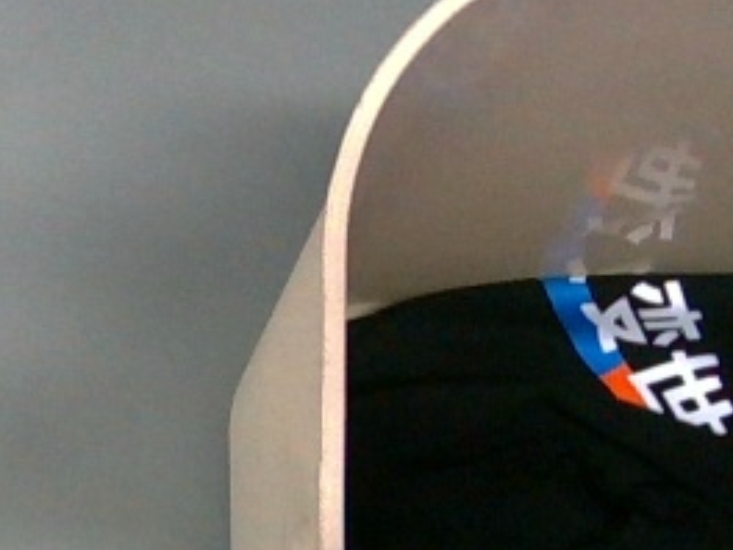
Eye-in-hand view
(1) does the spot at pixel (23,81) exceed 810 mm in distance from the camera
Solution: no
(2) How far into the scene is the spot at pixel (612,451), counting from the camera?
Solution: 340 mm
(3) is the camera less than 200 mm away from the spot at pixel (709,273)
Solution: no
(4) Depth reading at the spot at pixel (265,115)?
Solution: 385 mm
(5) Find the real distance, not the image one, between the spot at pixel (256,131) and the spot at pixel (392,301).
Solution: 78 mm
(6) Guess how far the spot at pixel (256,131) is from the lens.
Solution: 382 mm
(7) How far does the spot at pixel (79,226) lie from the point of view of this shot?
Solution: 361 mm
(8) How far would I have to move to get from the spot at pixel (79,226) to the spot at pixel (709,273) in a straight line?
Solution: 200 mm
